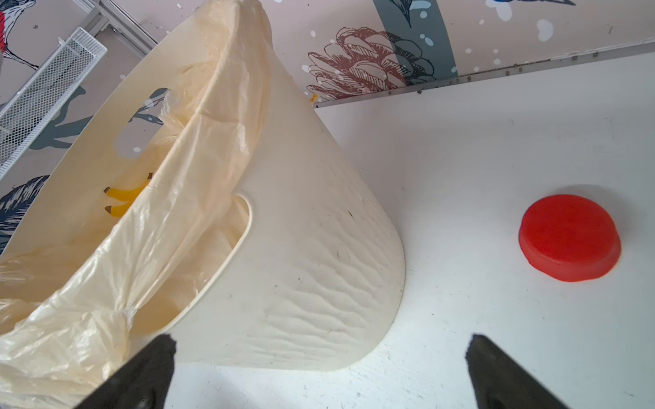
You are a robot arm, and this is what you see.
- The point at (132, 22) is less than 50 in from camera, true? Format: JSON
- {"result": true}
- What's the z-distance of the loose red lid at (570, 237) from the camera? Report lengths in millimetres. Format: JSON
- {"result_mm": 267}
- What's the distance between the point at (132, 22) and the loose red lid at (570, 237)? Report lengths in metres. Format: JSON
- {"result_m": 0.862}
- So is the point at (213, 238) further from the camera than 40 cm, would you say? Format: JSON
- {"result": false}
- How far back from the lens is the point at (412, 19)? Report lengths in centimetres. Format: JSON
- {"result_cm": 42.5}
